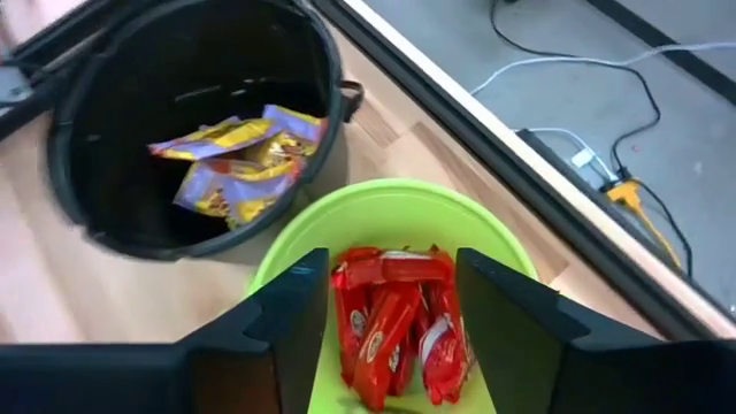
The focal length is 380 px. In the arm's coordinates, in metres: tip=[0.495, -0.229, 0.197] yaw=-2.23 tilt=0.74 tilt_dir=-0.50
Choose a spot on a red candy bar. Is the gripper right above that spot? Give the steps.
Red candy bar: pixel (392, 316)
Going straight down, the gripper lands at: (415, 314)
Error right in the picture: about -0.014 m
Error up in the picture: about -0.001 m
Picture right, in the arm's axes = (cos(yaw), sin(yaw)) = (cos(-2.23), sin(-2.23)) = (-0.612, -0.790)
Picture up, in the arm's axes = (-sin(yaw), cos(yaw)) = (0.790, -0.612)
Move = error right * picture right + error up * picture up = -0.014 * (-0.612, -0.790) + (-0.001) * (0.790, -0.612) = (0.008, 0.012) m
Target = tip + move = (0.495, -0.229) + (0.008, 0.012) = (0.503, -0.217) m
Distance to move = sqrt(0.008^2 + 0.012^2) = 0.014 m
Lined up (within 0.02 m)? 0.014 < 0.02, so yes
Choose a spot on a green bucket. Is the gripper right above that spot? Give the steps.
Green bucket: pixel (392, 213)
Going straight down, the gripper lands at: (415, 314)
Error right in the picture: about -0.010 m
Error up in the picture: about 0.057 m
Picture right, in the arm's axes = (cos(yaw), sin(yaw)) = (cos(-2.23), sin(-2.23)) = (-0.612, -0.790)
Picture up, in the arm's axes = (-sin(yaw), cos(yaw)) = (0.790, -0.612)
Move = error right * picture right + error up * picture up = -0.010 * (-0.612, -0.790) + 0.057 * (0.790, -0.612) = (0.051, -0.027) m
Target = tip + move = (0.495, -0.229) + (0.051, -0.027) = (0.546, -0.256) m
Distance to move = sqrt(0.051^2 + (-0.027)^2) = 0.058 m
Lined up (within 0.02 m)? 0.058 >= 0.02, so no
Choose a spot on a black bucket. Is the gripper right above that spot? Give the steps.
Black bucket: pixel (192, 61)
Going straight down, the gripper lands at: (415, 314)
Error right in the picture: about -0.156 m
Error up in the picture: about 0.179 m
Picture right, in the arm's axes = (cos(yaw), sin(yaw)) = (cos(-2.23), sin(-2.23)) = (-0.612, -0.790)
Picture up, in the arm's axes = (-sin(yaw), cos(yaw)) = (0.790, -0.612)
Move = error right * picture right + error up * picture up = -0.156 * (-0.612, -0.790) + 0.179 * (0.790, -0.612) = (0.237, 0.014) m
Target = tip + move = (0.495, -0.229) + (0.237, 0.014) = (0.732, -0.215) m
Distance to move = sqrt(0.237^2 + 0.014^2) = 0.237 m
Lined up (within 0.02 m)? 0.237 >= 0.02, so no
